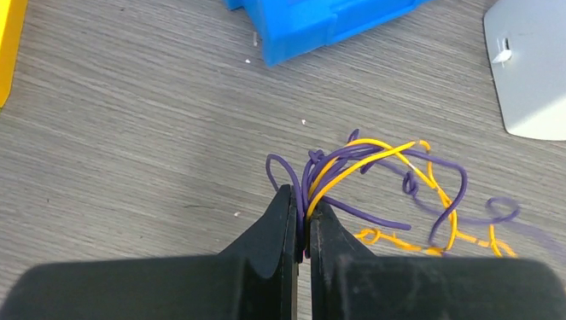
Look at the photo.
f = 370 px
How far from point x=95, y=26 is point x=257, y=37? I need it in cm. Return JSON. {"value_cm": 10.5}
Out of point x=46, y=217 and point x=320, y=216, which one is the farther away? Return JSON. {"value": "point x=46, y=217"}
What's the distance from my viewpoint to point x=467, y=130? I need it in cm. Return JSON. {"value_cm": 25.1}
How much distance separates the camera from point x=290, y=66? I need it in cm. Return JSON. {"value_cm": 25.3}
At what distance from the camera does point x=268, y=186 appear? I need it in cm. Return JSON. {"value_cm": 23.1}
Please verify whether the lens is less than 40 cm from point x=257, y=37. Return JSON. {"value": true}
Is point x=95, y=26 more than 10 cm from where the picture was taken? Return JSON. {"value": true}
